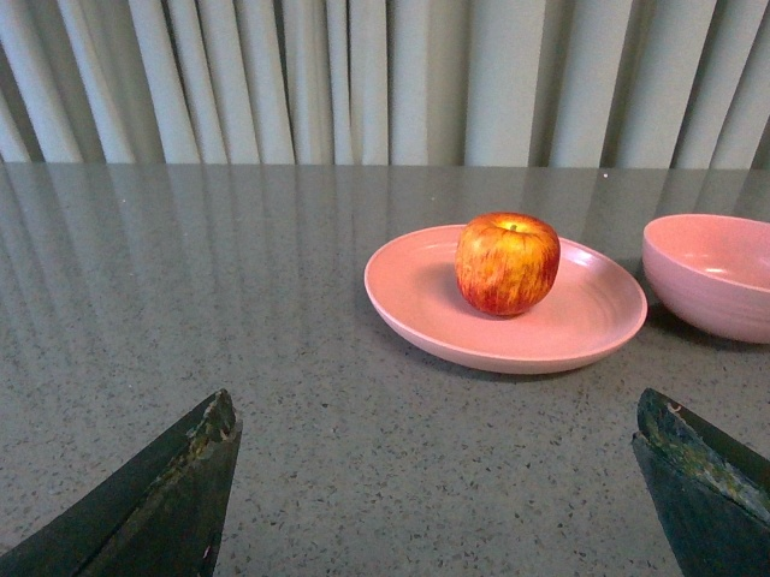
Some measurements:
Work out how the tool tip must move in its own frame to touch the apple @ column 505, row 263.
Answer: right by 2.7in, down by 2.5in and forward by 7.6in
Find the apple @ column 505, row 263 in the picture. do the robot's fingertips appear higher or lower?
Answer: lower
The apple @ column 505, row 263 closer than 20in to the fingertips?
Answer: yes
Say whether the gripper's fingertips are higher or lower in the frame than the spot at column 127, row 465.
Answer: higher
